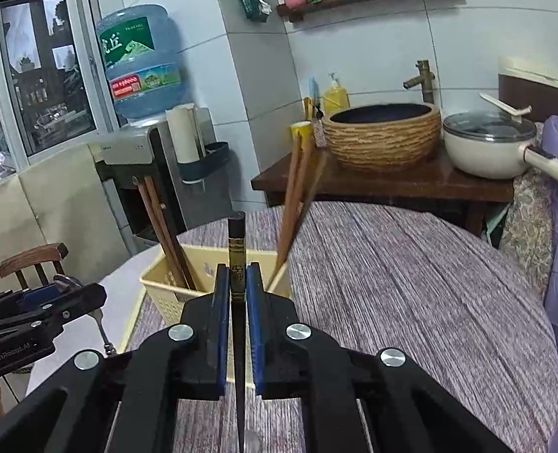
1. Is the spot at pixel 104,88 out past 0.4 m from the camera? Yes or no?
yes
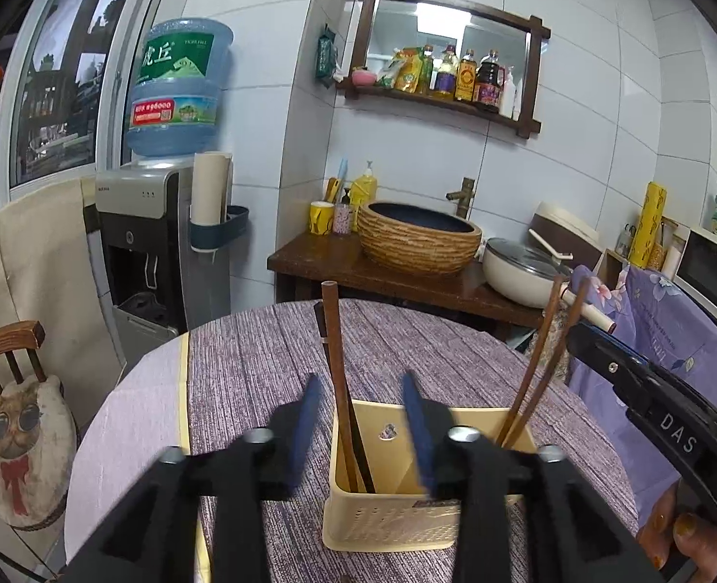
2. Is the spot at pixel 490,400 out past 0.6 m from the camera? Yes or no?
no
